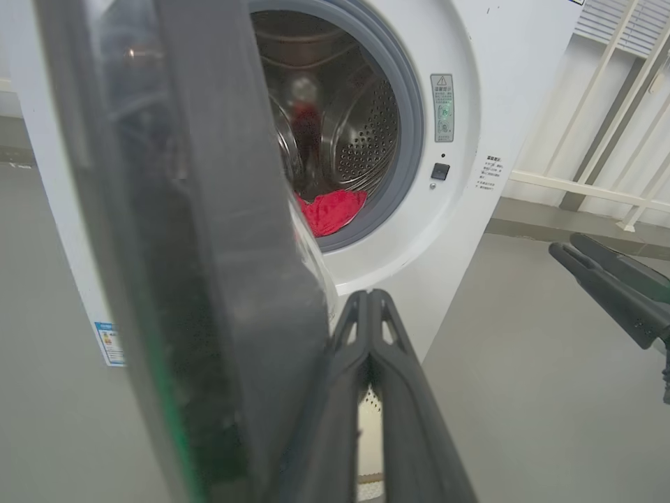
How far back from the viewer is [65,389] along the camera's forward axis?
58.0cm

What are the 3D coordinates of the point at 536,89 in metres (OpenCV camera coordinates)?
(0.218, -0.177, 0.354)

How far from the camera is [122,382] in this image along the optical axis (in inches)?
24.01

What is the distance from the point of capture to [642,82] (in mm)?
1182

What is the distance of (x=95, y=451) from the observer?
51.3 centimetres

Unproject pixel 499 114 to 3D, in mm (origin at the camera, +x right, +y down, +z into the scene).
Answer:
(187, -156, 377)

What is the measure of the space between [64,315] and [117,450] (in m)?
0.312

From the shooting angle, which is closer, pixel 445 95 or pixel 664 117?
pixel 445 95

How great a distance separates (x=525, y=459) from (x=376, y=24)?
0.806 metres

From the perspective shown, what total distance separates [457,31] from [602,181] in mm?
1550

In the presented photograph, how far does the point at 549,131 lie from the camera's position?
1.352 meters

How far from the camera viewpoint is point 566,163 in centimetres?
141.7

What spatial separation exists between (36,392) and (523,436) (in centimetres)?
91.9

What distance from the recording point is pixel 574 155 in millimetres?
1394

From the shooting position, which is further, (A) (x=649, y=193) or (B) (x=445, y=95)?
(A) (x=649, y=193)

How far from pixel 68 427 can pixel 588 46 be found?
1.814 metres

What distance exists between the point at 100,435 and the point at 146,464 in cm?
8.8

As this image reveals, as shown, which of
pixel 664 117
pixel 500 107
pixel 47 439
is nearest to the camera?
pixel 500 107

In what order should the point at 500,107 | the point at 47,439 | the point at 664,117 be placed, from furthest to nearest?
1. the point at 664,117
2. the point at 47,439
3. the point at 500,107

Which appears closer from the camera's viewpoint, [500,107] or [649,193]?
[500,107]

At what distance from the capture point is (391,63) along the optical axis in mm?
372

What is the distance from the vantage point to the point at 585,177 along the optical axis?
1.416 meters

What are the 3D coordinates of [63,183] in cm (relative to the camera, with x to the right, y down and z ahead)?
(-31.1, -7.8, 41.7)
